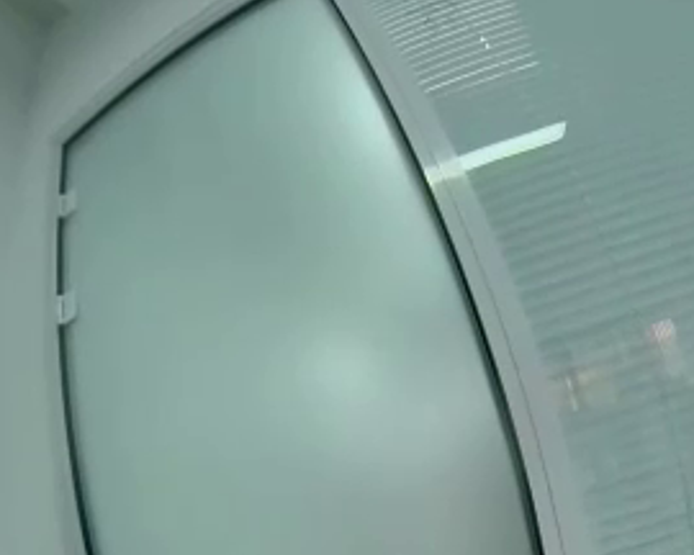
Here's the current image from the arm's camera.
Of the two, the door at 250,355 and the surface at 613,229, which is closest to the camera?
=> surface at 613,229
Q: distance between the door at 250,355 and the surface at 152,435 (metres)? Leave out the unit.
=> 0.273
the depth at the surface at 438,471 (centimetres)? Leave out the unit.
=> 48.0
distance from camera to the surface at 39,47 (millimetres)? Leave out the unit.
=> 1413
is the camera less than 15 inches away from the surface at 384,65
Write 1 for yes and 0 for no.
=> 0
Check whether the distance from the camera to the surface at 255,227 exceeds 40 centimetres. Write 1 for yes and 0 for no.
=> 1
